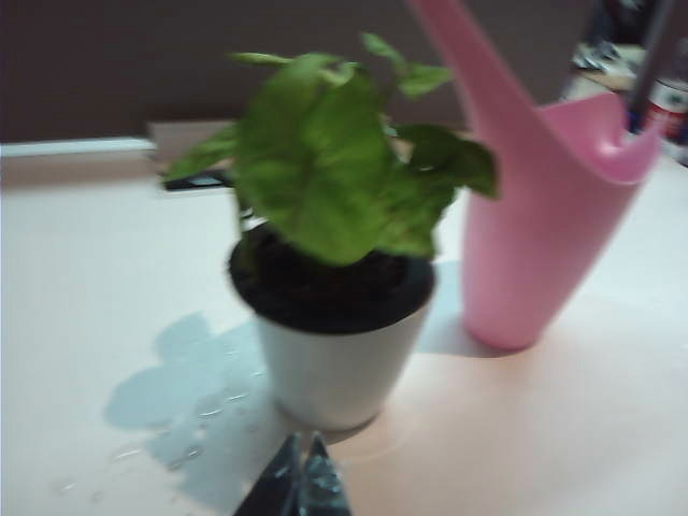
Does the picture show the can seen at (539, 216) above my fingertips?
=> Yes.
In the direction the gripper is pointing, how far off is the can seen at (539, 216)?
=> 255 millimeters.
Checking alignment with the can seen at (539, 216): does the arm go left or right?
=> Right.
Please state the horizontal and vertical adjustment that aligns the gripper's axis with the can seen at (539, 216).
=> 139 millimeters to the right and 62 millimeters down.
